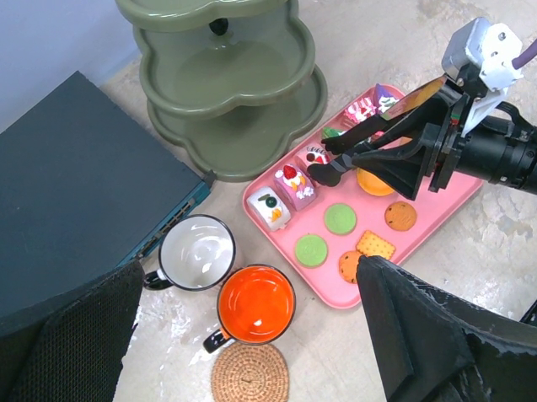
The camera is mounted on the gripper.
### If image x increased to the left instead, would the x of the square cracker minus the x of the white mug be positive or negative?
negative

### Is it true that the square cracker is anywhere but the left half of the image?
yes

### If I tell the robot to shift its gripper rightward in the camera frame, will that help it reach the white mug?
no

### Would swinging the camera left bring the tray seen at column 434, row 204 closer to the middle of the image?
no

